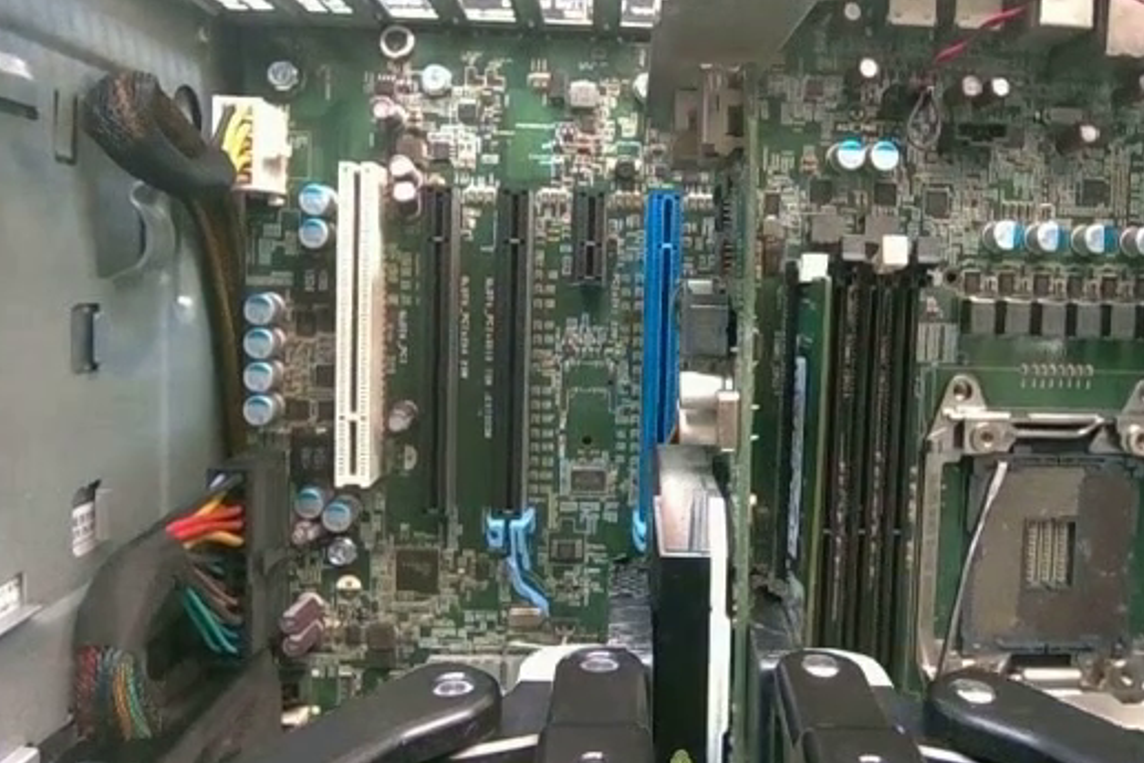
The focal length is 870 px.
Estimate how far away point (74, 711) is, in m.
0.18
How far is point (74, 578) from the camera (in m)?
0.18
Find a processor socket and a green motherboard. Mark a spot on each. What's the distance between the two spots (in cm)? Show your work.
Processor socket: pixel (1041, 542), depth ≈ 25.2 cm
Green motherboard: pixel (567, 419), depth ≈ 24.6 cm
Offset in the image plane ≈ 14.2 cm
Depth offset = 25.2 − 24.6 = 0.6 cm
Straight-line distance = √(offset in the image plane² + depth offset²) = √(14.2² + 0.6²) = 14.2 cm
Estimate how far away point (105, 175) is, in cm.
18.7
